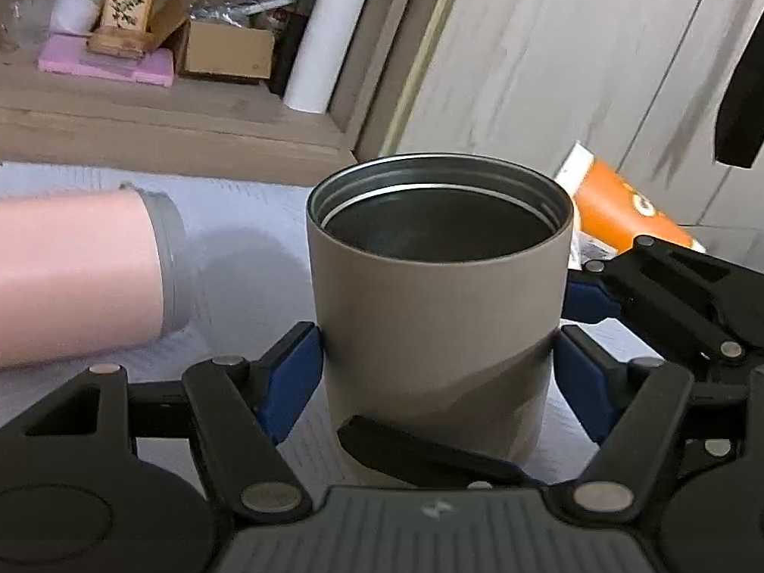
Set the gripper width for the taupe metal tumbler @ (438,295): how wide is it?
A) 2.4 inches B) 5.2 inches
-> A
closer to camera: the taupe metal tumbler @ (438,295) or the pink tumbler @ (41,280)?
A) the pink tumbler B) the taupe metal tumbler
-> B
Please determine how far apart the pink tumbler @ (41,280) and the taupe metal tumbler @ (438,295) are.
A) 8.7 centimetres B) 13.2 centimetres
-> B
